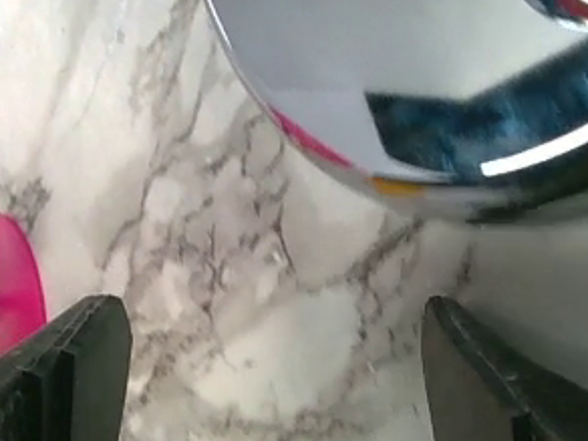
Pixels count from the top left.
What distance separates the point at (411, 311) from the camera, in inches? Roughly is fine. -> 6 in.
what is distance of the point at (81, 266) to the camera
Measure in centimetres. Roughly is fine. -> 28 cm.
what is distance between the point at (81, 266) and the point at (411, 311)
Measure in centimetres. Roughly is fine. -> 16 cm.
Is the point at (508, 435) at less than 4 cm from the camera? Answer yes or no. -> No.
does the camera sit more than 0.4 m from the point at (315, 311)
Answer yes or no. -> No.
